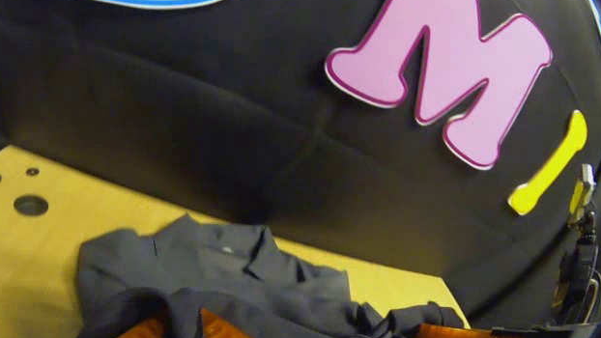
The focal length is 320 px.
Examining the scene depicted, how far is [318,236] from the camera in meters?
0.560

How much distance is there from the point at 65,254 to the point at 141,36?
32.3 cm

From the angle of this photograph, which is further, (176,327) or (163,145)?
(163,145)

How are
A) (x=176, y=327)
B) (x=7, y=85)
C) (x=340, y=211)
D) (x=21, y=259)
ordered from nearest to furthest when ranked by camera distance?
(x=176, y=327) < (x=21, y=259) < (x=7, y=85) < (x=340, y=211)

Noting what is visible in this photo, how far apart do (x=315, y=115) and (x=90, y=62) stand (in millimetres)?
293

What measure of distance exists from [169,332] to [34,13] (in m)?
0.417

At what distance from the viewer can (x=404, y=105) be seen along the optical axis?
0.392 m

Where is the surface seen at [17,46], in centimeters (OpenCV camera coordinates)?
(-34.7, -19.8, 24.8)

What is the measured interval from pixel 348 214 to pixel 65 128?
484mm

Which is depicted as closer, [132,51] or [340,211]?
[132,51]

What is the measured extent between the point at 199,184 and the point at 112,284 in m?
0.235

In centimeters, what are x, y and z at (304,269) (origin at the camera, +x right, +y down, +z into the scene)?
(1.6, 18.6, 49.1)

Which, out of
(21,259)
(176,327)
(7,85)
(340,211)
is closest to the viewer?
(176,327)

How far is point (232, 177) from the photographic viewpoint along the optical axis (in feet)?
1.471

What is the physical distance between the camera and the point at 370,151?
438mm

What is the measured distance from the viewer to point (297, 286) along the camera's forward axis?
453mm

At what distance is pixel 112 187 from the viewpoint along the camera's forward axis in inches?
18.07

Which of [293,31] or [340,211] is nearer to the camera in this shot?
[293,31]

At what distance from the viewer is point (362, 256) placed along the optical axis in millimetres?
616

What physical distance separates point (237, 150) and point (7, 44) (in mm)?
373

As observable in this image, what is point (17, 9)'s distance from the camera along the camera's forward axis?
0.214m

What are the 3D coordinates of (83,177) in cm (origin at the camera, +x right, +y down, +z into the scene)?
(-36.9, 1.5, 43.7)

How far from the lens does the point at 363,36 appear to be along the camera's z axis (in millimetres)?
331
